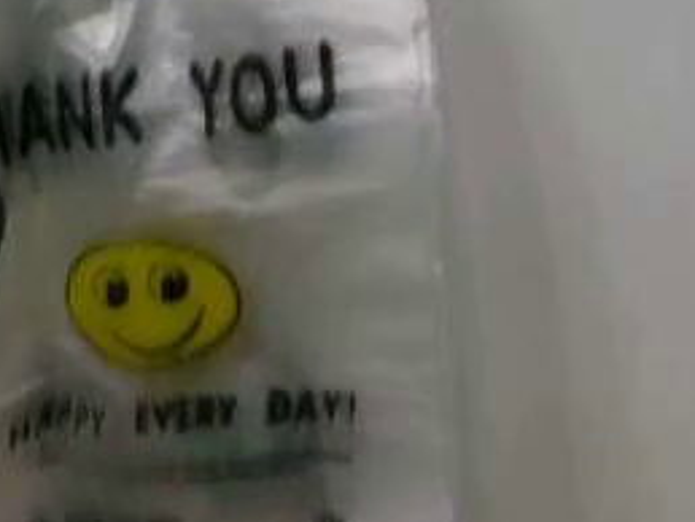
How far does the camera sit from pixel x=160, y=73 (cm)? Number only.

45.2

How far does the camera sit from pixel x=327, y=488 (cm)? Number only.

49.9

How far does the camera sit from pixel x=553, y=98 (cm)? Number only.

49.4

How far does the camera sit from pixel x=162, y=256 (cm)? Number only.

47.5

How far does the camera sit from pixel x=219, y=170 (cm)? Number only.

45.4

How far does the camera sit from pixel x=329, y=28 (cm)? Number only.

42.6

